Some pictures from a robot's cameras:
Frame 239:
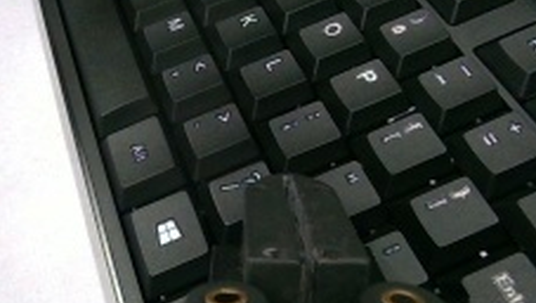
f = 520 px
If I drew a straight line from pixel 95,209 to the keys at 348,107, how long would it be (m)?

Taking depth into account, pixel 95,209 and the keys at 348,107 are 0.067m apart.

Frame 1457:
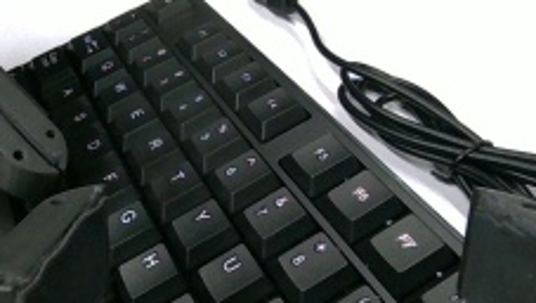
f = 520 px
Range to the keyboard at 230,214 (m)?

Relative to the camera, the keyboard at 230,214 sits at a depth of 0.153m.

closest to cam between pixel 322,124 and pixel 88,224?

Out of pixel 322,124 and pixel 88,224, closest to the camera is pixel 88,224.

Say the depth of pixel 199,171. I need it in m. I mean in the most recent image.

The depth of pixel 199,171 is 0.166m.

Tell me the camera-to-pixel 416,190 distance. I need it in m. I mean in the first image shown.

The estimated depth of pixel 416,190 from the camera is 0.116m.

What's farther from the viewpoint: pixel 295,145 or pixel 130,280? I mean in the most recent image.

For pixel 295,145 versus pixel 130,280, the deeper object is pixel 295,145.

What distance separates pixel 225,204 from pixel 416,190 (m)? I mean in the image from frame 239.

Measured in 3D, the distance from pixel 225,204 to pixel 416,190 is 0.043m.

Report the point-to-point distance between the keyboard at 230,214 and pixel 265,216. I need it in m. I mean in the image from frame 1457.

From the keyboard at 230,214 to pixel 265,216 it is 0.014m.

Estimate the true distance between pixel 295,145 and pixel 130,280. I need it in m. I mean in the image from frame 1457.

Pixel 130,280 lies at a distance from pixel 295,145 of about 0.065m.

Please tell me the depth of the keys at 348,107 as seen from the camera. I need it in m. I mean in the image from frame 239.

The keys at 348,107 is at a depth of 0.126m.

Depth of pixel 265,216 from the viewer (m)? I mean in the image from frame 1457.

Relative to the camera, pixel 265,216 sits at a depth of 0.143m.

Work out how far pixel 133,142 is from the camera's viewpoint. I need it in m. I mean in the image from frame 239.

The estimated depth of pixel 133,142 from the camera is 0.129m.

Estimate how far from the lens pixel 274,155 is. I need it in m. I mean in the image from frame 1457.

Pixel 274,155 sits 0.163m from the camera.

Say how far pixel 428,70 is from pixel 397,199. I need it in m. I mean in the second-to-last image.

The estimated distance from pixel 397,199 to pixel 428,70 is 0.039m.

